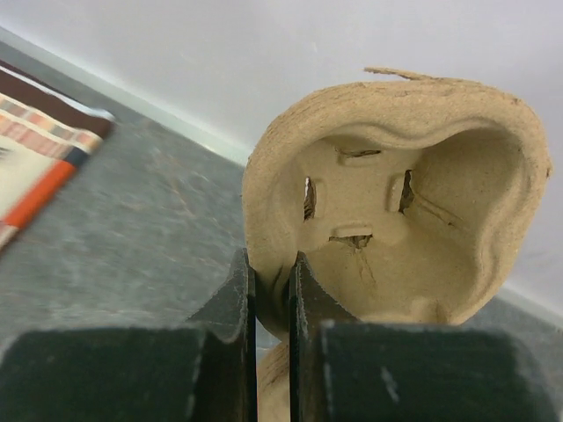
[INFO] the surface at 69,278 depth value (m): 0.375
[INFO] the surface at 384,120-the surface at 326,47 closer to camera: surface at 384,120
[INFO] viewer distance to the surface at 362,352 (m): 0.033
